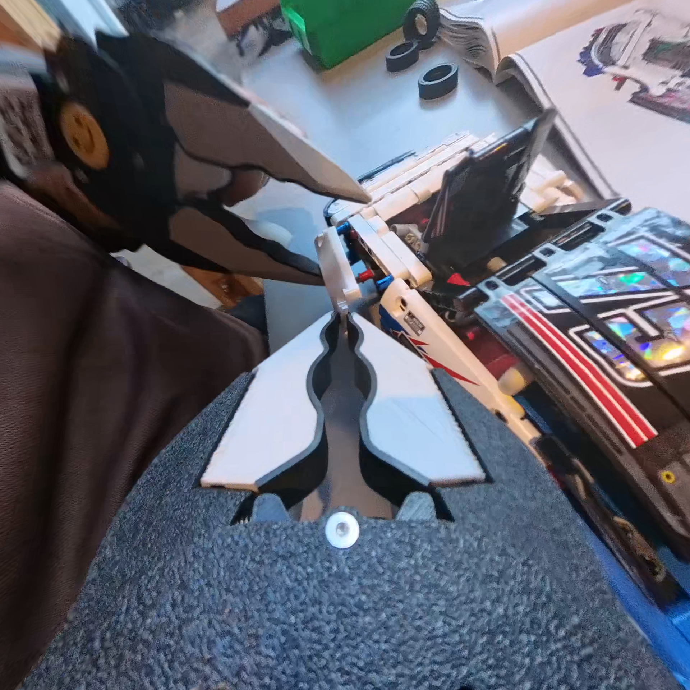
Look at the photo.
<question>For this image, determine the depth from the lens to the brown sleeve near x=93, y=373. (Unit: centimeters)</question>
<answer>approximately 16.2 centimeters</answer>
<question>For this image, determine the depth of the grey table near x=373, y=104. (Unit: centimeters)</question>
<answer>approximately 36.3 centimeters</answer>
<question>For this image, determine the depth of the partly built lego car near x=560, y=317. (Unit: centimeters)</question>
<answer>approximately 9.5 centimeters</answer>
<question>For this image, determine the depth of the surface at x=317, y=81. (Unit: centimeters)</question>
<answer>approximately 45.6 centimeters</answer>
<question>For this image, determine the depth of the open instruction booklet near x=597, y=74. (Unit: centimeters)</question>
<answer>approximately 23.5 centimeters</answer>
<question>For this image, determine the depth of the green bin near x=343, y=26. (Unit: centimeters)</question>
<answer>approximately 42.2 centimeters</answer>
